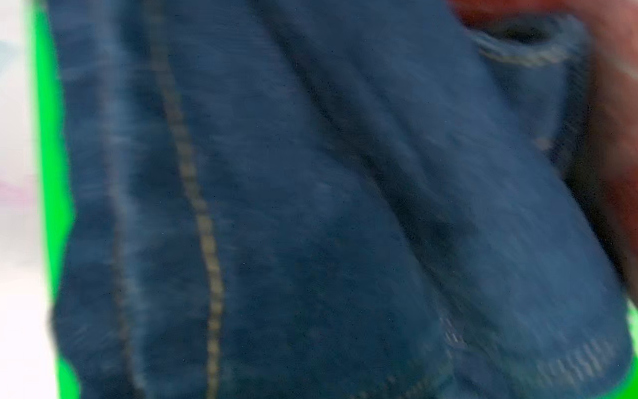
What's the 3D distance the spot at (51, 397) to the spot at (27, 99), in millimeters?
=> 153 mm
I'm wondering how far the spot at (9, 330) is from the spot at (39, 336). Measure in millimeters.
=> 14 mm
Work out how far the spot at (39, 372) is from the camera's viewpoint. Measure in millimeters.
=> 159 mm
